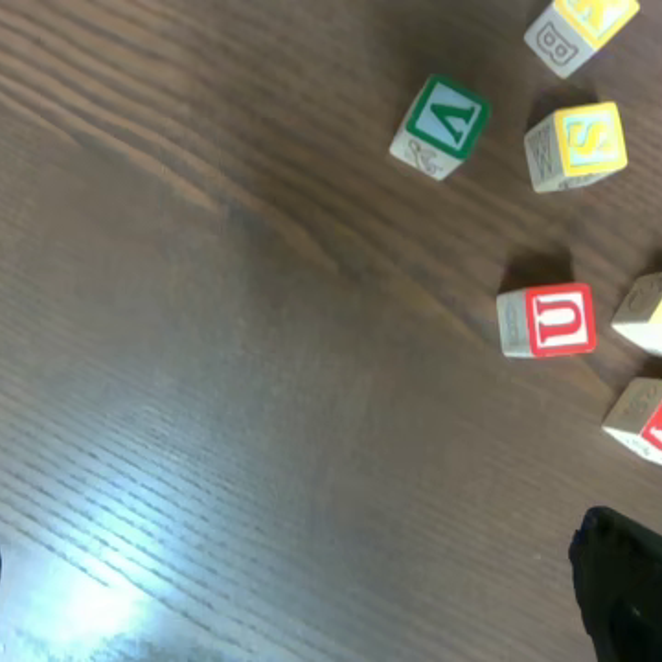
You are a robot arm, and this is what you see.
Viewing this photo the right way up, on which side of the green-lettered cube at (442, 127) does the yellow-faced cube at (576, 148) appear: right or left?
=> right
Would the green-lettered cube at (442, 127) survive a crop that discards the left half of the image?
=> yes
